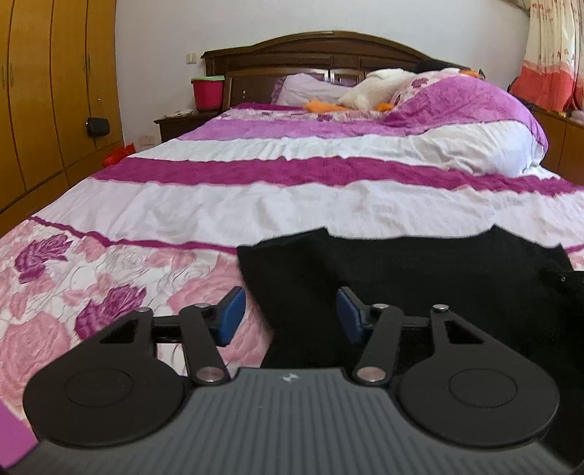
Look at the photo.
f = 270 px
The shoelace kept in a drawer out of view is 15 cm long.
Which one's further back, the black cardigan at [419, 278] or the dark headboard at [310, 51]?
It would be the dark headboard.
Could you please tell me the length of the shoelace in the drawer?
It is 15 cm long.
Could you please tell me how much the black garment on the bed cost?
I can't tell what the garment cost from a photo.
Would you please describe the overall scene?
This is a bedroom with a bed covered in a white, pink and purple floral spread, with a dark wooden headboard behind it. A black garment lies on the bed, and two dark gripper parts are visible in the foreground. Wooden furniture stands on the left, and a patterned curtain hangs on the right.
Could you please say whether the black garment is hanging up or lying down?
The black garment is lying down on the bed.
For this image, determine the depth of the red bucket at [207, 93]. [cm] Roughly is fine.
Approximately 174 cm.
